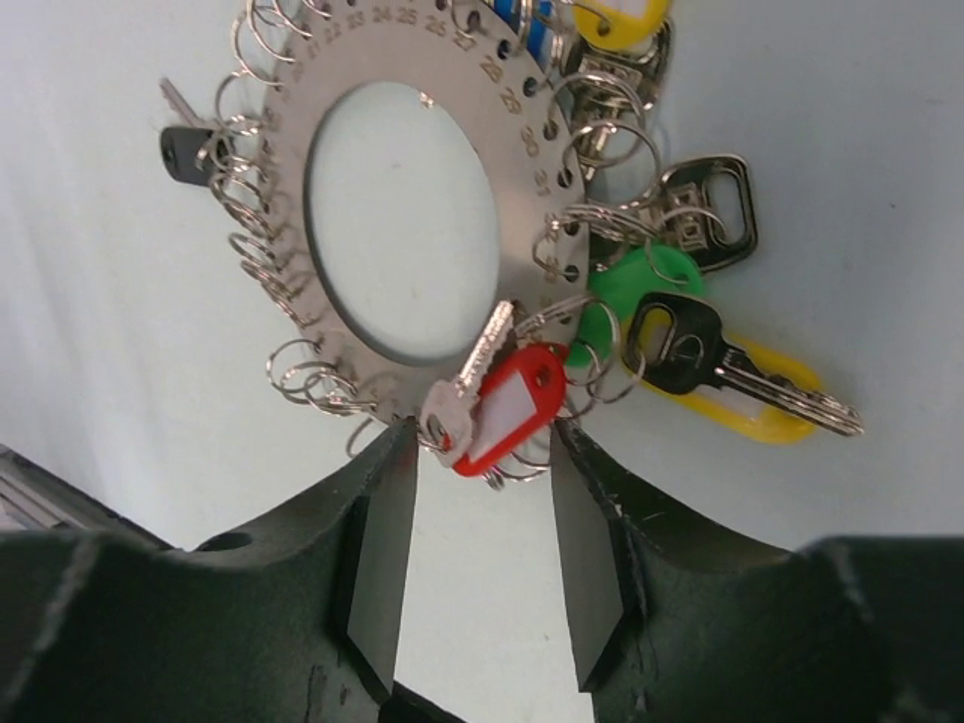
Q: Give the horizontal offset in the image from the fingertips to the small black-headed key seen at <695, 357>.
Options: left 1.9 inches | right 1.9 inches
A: right 1.9 inches
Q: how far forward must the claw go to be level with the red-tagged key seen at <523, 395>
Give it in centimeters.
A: 1.1 centimeters
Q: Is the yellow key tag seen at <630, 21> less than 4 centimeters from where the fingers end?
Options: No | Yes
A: No
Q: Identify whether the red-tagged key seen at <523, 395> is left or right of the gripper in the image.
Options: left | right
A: right
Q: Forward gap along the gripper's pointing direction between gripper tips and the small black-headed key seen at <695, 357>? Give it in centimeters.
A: 0.6 centimeters
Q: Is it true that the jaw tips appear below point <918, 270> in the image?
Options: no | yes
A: yes
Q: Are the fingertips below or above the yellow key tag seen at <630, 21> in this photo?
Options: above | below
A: below
